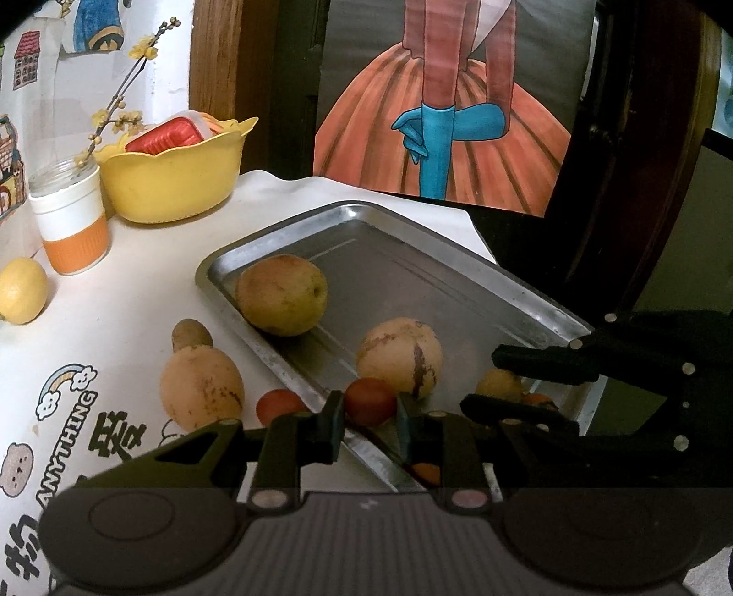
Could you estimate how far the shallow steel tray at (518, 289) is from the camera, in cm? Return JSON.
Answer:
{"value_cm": 26}
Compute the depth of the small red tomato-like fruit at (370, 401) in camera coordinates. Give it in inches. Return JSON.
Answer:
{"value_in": 6}
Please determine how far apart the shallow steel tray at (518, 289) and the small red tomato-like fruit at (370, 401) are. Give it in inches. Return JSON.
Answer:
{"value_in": 7}
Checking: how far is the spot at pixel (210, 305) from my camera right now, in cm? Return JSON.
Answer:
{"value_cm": 24}
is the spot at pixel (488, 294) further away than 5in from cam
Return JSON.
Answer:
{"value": true}
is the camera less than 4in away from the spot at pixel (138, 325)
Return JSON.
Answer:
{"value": false}
